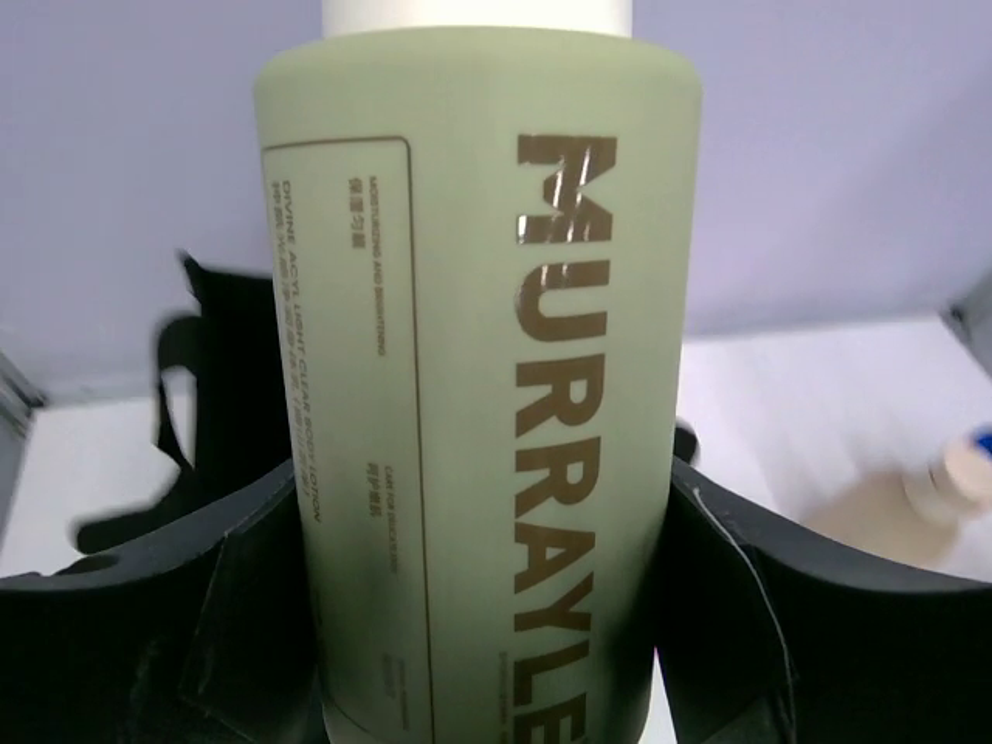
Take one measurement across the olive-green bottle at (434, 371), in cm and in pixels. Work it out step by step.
Actual span ≈ 6.2 cm
Edge pixels: (282, 371), (678, 371)
Span in the image = 678 - 282 = 396 px
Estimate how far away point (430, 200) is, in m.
0.071
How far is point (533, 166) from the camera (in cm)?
7.1
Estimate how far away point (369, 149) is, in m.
0.072
